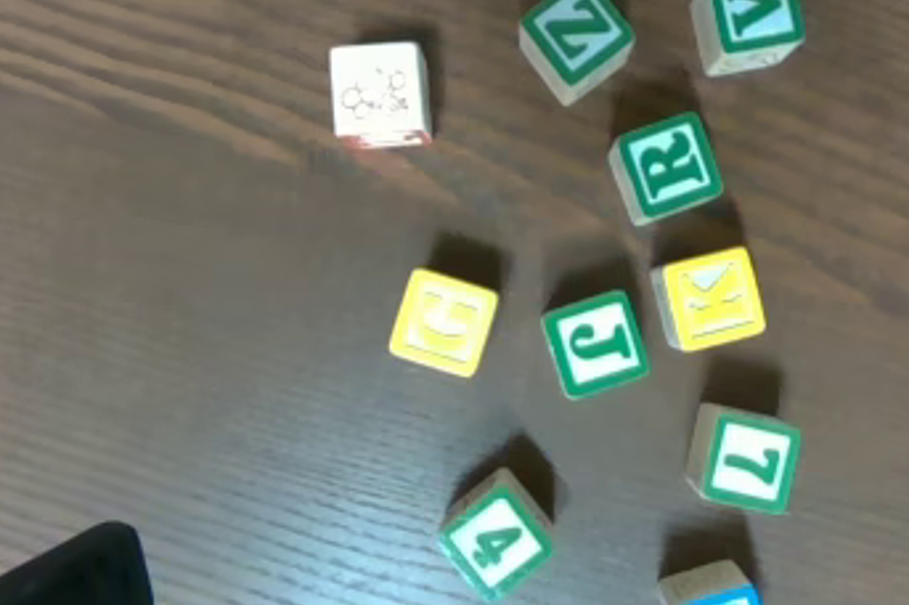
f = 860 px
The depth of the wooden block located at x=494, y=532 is 28.7 cm.
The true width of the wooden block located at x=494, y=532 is 3.3 cm.
